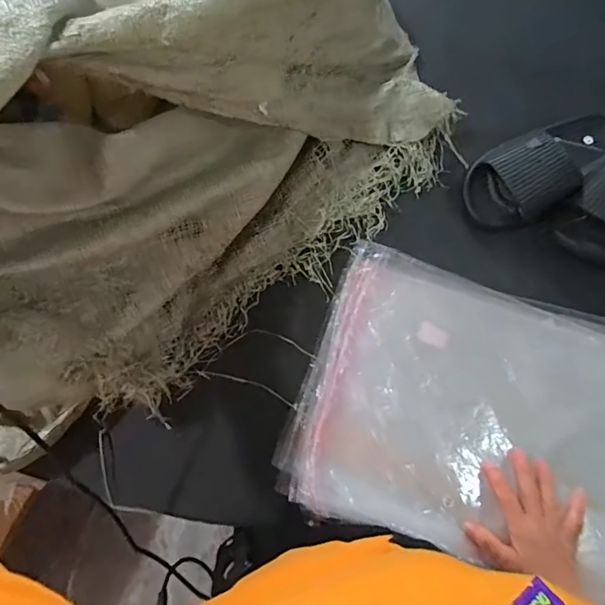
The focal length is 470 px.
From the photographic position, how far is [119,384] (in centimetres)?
48.7

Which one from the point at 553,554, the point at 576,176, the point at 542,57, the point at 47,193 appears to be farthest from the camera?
the point at 542,57

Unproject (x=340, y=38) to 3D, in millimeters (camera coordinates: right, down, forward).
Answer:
(50, -346, 573)

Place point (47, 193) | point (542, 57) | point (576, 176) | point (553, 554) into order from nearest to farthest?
point (47, 193), point (553, 554), point (576, 176), point (542, 57)

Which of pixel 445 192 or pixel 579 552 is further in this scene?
pixel 445 192

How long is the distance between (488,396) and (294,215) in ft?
1.086

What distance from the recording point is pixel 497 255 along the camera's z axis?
640 millimetres

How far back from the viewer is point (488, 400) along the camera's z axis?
1.947 feet

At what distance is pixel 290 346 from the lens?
0.609 metres

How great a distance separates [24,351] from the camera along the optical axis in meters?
0.425

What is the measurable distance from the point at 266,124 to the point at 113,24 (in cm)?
23.5

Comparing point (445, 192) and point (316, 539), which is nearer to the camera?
point (316, 539)

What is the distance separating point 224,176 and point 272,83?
130 mm

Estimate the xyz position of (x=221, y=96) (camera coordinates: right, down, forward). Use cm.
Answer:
(-9.0, -23.0, 48.9)

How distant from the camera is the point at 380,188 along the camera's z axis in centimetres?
65.8

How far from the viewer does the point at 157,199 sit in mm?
501

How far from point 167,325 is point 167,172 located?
0.189 m

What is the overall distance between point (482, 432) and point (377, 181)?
34.9 cm

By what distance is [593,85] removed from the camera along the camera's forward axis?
0.776 meters

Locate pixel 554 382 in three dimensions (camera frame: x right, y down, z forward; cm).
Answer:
(30.3, 9.1, 59.3)

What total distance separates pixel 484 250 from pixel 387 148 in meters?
0.197

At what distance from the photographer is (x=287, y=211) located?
24.67 inches
